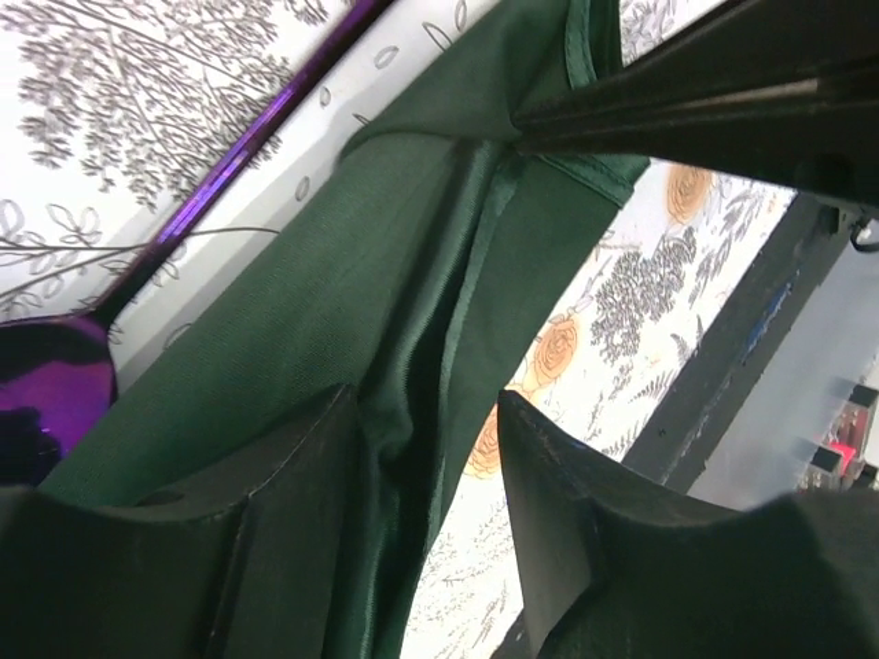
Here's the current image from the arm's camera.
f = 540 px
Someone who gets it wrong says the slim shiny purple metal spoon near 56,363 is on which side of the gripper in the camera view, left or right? right
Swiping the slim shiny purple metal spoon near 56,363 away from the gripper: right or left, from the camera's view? left
